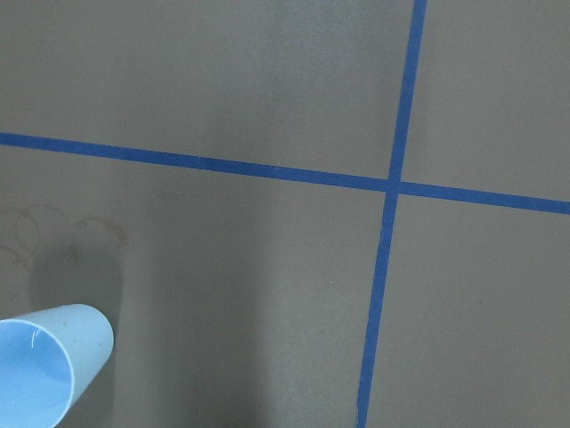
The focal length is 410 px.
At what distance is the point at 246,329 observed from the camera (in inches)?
13.13

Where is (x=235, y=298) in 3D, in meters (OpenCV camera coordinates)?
(-0.040, 0.070, 0.333)

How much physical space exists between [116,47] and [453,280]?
1.074 ft

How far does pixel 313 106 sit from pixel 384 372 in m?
0.221

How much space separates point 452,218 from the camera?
0.327 m

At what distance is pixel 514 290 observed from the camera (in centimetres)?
32.9

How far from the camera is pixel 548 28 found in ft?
1.050

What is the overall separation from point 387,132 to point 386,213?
0.064 meters

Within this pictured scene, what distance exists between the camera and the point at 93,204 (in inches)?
13.08

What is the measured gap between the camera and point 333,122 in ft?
1.070

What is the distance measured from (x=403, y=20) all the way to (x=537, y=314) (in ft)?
0.845

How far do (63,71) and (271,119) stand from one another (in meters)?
0.171

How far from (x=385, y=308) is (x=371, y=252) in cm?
4.7

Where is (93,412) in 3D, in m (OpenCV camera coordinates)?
(-0.159, 0.165, 0.338)

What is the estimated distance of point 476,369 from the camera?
0.332 m

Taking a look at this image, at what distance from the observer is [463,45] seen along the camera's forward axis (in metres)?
0.322

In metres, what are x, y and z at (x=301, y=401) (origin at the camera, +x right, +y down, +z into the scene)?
(0.013, 0.154, 0.335)

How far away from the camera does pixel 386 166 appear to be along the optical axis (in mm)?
327
